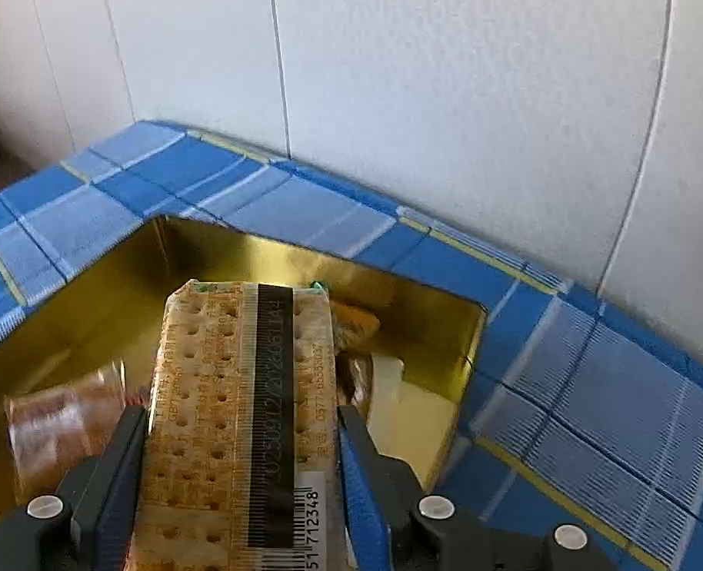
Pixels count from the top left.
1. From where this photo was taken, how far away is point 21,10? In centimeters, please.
80.5 centimeters from the camera.
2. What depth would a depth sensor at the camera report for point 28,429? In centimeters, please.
That's 22.0 centimeters.
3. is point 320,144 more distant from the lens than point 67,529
Yep.
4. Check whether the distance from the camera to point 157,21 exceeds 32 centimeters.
Yep.
